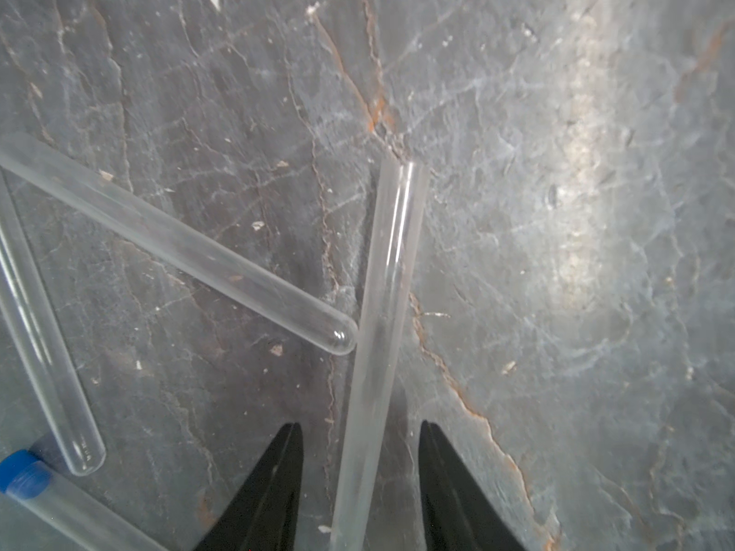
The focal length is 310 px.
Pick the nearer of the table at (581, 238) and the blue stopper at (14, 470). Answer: the table
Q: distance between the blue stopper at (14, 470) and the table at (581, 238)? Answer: around 26.2 cm
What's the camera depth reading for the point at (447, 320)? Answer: around 11.0 cm
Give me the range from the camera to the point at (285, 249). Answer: around 11.4 cm
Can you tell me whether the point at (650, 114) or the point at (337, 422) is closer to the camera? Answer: the point at (650, 114)
